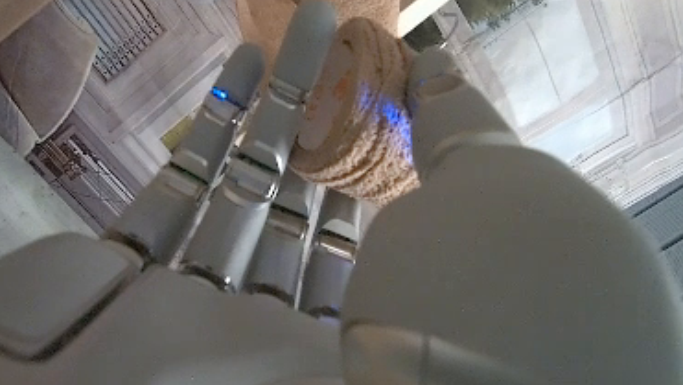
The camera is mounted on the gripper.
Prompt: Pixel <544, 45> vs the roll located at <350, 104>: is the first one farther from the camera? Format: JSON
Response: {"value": true}

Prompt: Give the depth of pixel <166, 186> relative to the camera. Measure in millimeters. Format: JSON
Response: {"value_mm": 106}

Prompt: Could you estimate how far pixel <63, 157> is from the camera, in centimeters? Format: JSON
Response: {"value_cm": 67.2}

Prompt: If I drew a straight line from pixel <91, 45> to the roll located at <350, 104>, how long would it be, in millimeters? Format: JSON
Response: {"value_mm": 712}

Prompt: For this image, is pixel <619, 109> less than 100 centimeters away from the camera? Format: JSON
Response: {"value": true}

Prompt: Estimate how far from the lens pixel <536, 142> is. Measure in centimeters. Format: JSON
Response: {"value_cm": 80.1}

